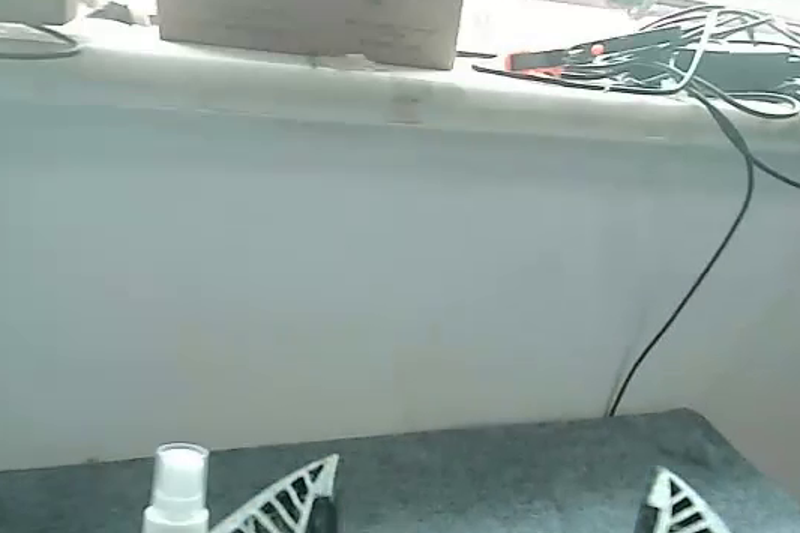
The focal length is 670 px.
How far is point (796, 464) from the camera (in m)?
0.699
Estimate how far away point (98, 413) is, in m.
0.452
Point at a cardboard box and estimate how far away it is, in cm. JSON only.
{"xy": [387, 23], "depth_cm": 39.9}
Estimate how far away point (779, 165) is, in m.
0.536
